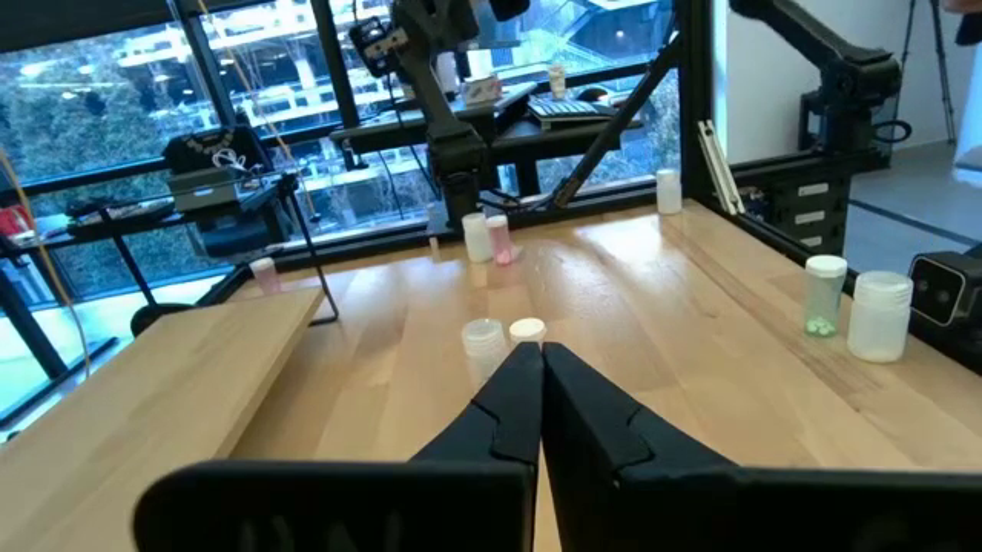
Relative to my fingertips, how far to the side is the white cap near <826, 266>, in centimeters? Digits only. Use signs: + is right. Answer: +24.2
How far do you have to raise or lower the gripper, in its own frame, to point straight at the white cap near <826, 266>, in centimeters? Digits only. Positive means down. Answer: +6.3
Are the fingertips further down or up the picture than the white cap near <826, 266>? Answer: down
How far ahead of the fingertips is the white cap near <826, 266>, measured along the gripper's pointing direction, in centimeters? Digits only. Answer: 26.2
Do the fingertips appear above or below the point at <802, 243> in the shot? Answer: below
